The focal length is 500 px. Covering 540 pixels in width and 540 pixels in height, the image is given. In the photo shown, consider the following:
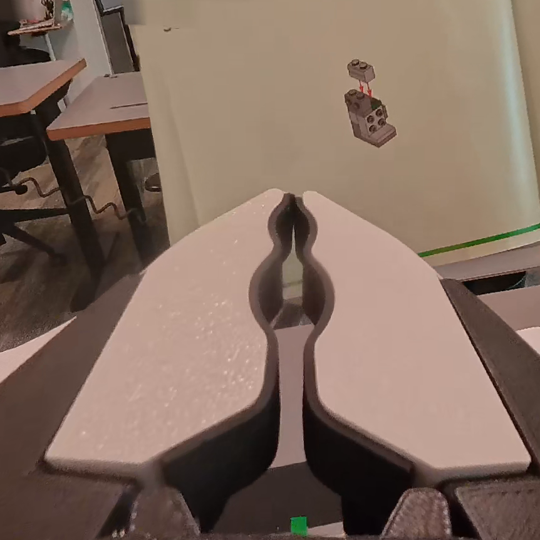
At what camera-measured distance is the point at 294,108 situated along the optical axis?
0.782 ft

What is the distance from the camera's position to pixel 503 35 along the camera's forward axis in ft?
0.759

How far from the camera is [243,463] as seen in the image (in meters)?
0.074

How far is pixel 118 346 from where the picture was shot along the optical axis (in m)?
0.082

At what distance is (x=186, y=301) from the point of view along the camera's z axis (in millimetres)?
90

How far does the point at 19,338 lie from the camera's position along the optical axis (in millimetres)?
1760

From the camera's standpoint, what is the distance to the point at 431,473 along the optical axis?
64 millimetres
